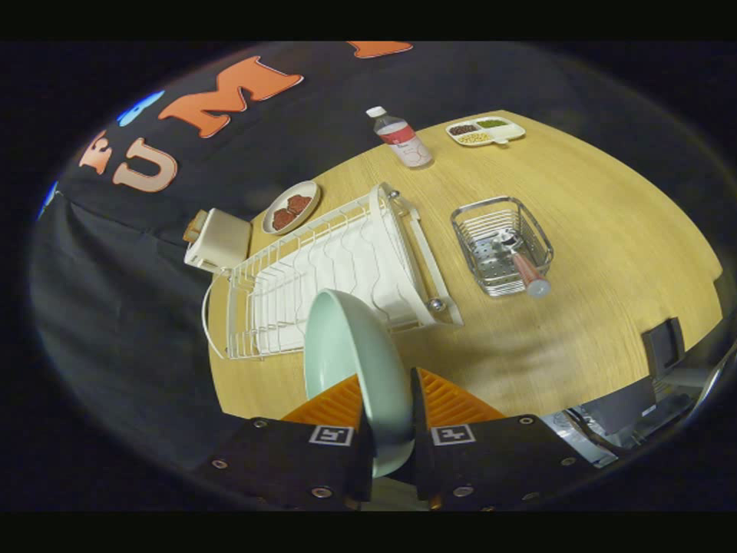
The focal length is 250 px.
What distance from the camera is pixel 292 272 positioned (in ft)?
1.64

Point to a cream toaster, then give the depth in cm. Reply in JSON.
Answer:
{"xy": [219, 240], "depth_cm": 61.1}

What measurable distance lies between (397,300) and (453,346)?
0.11m

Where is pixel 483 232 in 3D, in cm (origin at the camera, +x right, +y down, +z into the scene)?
(14.7, -6.7, 29.7)

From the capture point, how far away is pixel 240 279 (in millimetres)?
605

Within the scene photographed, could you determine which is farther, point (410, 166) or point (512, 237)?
point (410, 166)

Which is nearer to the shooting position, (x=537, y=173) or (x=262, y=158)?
(x=537, y=173)

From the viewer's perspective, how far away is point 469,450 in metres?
0.05

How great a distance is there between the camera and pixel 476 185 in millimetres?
358

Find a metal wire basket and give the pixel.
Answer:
(502, 246)

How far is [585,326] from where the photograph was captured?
0.660ft

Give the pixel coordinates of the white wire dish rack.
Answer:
(341,269)

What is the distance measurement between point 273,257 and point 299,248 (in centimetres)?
10.8

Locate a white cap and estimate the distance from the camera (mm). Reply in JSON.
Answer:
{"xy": [376, 112], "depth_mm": 338}

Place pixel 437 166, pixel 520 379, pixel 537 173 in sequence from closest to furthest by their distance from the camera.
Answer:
pixel 520 379, pixel 537 173, pixel 437 166

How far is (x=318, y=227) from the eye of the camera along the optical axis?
0.52 metres

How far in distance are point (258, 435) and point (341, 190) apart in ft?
1.84

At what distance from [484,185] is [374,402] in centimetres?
39.0

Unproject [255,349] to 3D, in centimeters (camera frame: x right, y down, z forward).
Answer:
(-25.0, 17.8, 48.9)

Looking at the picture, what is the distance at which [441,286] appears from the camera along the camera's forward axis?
319mm

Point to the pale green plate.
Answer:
[356,361]

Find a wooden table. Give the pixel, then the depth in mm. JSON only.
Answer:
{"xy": [579, 230], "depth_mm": 240}

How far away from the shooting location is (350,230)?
1.481ft
